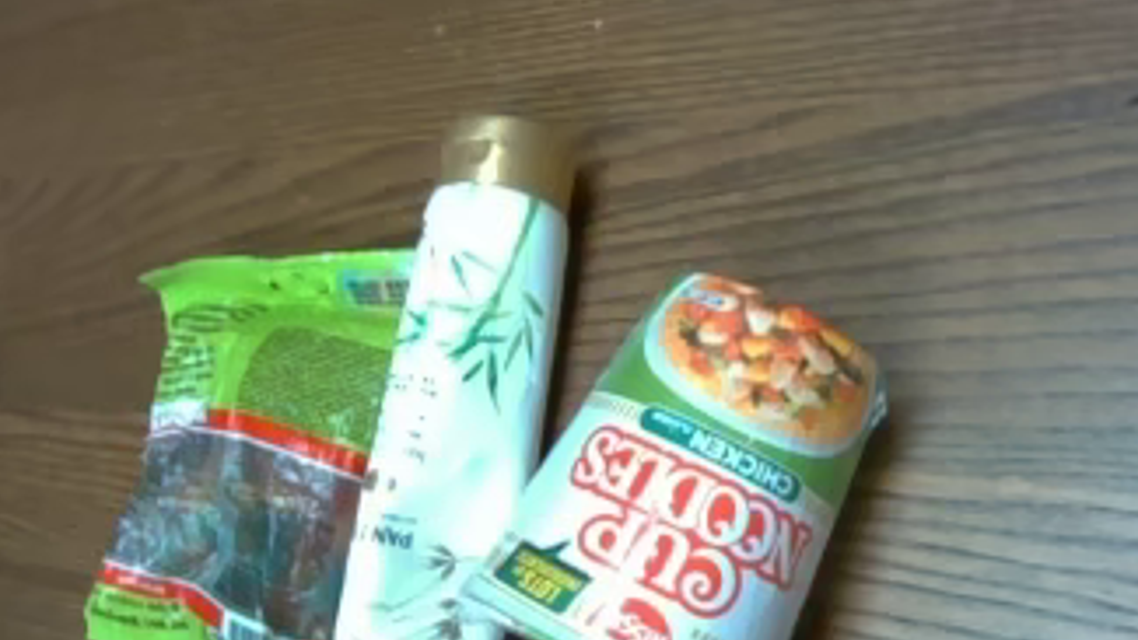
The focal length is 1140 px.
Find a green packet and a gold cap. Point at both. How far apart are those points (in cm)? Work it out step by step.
Green packet: at (225, 564), depth ≈ 42.1 cm
Gold cap: at (505, 152), depth ≈ 37.9 cm
Offset across the image ≈ 17.8 cm
Depth offset = 42.1 - 37.9 = 4.2 cm
Distance = √(offset across the image² + depth offset²) = √(17.8² + 4.2²) = 18.3 cm
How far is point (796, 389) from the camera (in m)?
0.29
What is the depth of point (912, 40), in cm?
36.6
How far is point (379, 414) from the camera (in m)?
0.37
